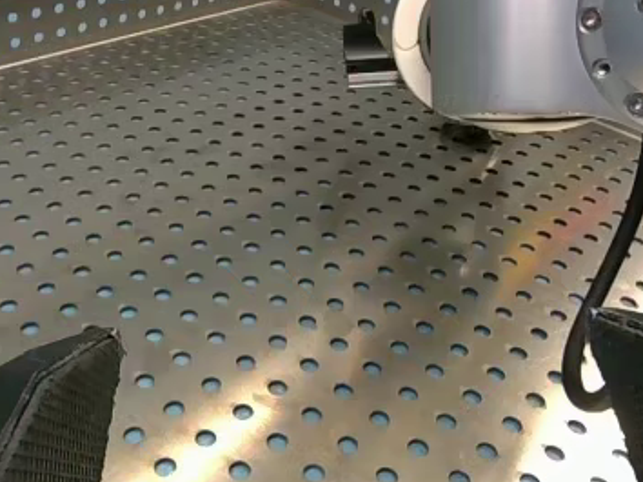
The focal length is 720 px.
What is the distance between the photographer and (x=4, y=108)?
375 millimetres

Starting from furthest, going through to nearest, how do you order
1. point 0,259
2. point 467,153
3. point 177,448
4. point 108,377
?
1. point 467,153
2. point 0,259
3. point 177,448
4. point 108,377

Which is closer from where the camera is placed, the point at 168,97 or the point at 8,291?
the point at 8,291

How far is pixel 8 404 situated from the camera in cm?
7.5

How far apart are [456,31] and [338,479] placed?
136 mm

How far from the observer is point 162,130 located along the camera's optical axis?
0.373 meters

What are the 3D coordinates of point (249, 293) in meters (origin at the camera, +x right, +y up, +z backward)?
(-0.028, -0.021, -0.276)

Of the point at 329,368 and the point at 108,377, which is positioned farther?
the point at 329,368

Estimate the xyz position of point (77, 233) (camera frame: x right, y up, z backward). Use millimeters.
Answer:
(-102, 3, -294)

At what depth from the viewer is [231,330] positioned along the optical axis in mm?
260

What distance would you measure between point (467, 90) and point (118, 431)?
0.146 m

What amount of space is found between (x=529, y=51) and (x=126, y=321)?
0.535 ft

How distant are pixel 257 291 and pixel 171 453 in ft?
0.262

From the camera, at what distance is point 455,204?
1.139 feet

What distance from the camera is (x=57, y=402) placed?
0.080 m

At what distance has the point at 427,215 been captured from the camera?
1.104 feet

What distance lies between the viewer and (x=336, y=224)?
0.321m

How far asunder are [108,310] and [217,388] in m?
0.054

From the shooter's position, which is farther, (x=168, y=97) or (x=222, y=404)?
(x=168, y=97)

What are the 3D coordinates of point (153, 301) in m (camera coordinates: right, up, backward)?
(-0.064, -0.023, -0.267)

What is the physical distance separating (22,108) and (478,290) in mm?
254

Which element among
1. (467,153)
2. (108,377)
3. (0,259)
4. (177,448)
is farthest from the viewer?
(467,153)

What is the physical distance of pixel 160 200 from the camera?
0.320 meters
